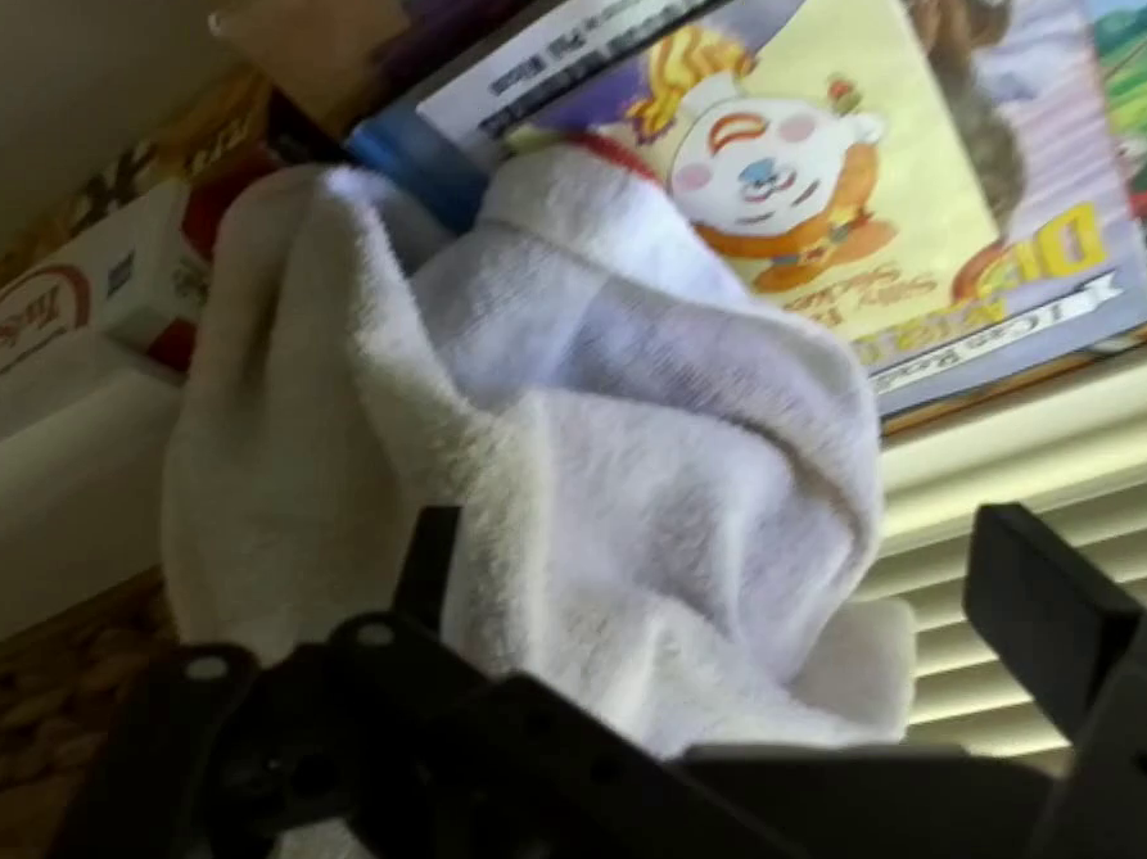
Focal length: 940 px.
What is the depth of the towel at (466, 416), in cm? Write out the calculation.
Real size ≈ 17.7 cm
Edges: (195, 354), (879, 512)
Size in pixels = sqrt((879 - 195)^2 + (512 - 354)^2) = 702 px
Depth = focal length * real size / size in pixels = 940 * 17.7 / 702 = 23.7 cm
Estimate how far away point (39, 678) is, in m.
0.384
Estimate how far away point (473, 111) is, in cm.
25.0
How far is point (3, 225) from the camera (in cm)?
36.6
